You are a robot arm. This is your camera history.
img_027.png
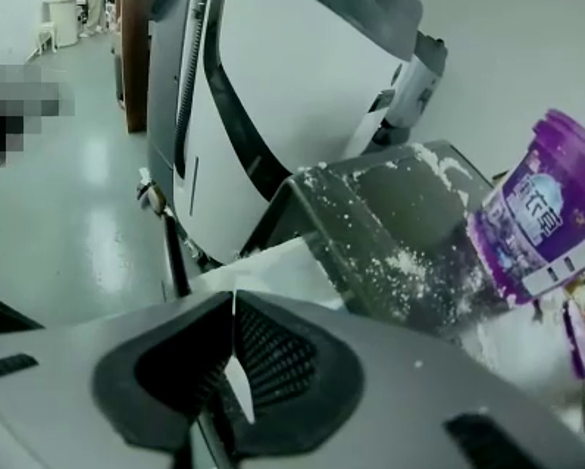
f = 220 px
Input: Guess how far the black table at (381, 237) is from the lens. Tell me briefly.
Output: 17.7 cm from the camera.
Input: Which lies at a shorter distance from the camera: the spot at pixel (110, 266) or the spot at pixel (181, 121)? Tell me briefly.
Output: Going with the spot at pixel (181, 121).
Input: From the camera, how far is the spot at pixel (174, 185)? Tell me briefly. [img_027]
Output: That's 63.9 cm.
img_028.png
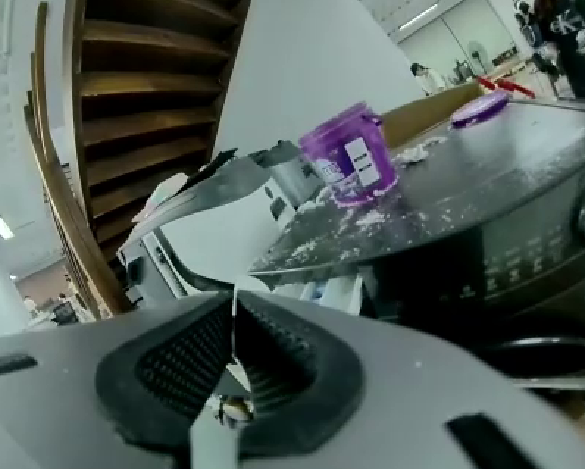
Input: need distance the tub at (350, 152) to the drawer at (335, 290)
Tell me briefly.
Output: About 23.2 cm apart.
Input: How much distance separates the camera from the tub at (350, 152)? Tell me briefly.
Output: 38.3 cm or so.
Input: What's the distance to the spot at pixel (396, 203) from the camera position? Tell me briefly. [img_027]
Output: That's 21.5 cm.
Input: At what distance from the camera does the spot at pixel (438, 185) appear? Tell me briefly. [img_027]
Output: 28.5 cm, roughly.
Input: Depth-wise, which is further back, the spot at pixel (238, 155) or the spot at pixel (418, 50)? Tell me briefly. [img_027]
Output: Probably the spot at pixel (418, 50).
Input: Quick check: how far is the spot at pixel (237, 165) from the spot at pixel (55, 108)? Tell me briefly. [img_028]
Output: I get 151.0 cm.
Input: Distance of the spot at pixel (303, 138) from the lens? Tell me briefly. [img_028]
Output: Close to 40.8 cm.
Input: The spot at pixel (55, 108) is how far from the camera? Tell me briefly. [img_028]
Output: Roughly 77.5 cm.
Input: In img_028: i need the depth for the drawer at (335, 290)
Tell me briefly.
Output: That's 32.8 cm.
